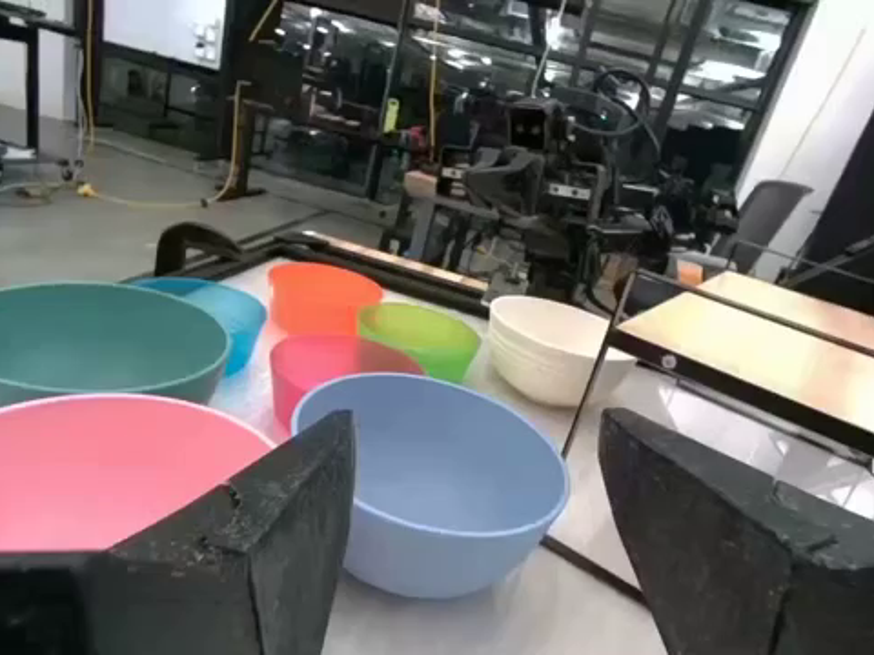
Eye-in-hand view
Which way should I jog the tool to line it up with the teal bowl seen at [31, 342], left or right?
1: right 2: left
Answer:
2: left
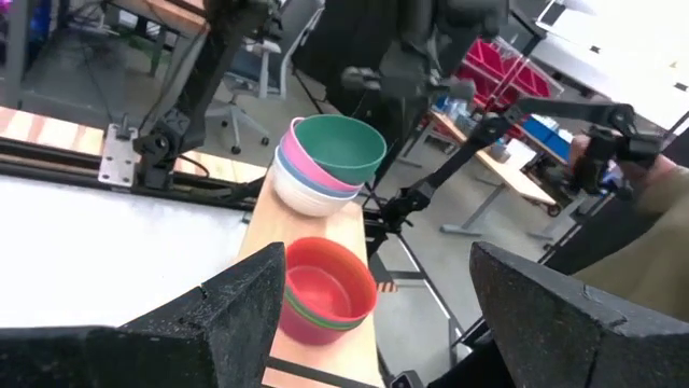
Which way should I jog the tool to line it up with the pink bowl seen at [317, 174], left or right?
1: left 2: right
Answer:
1: left
